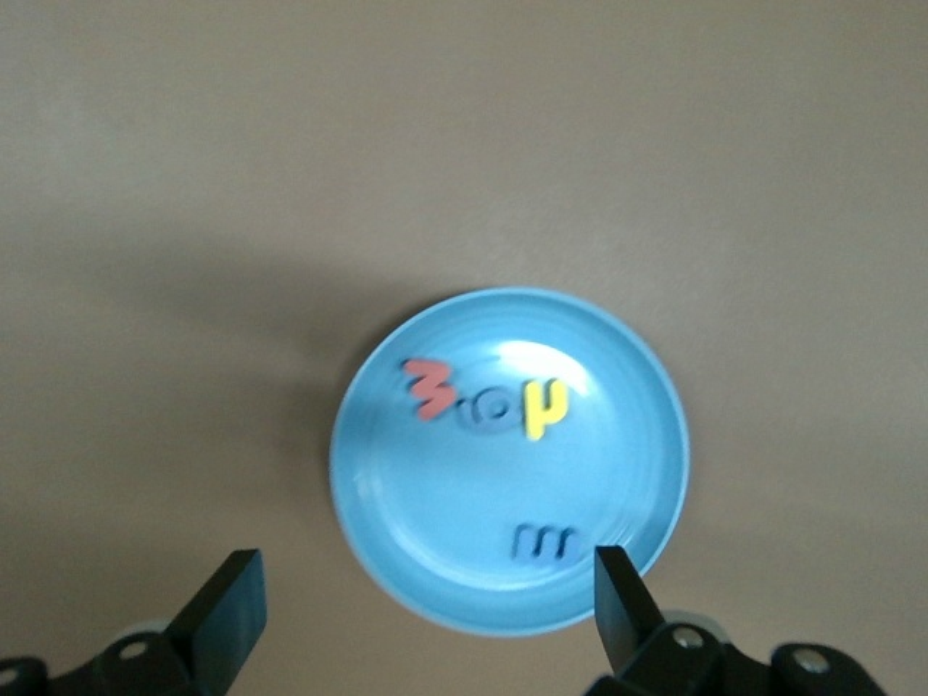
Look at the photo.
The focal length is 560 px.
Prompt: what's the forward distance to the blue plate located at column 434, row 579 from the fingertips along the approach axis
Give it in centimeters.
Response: About 15.0 centimeters

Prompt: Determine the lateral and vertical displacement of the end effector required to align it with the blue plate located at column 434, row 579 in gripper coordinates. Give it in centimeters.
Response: 0.7 centimeters left, then 9.1 centimeters down

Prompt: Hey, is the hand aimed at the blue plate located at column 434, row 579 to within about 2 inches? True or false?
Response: False

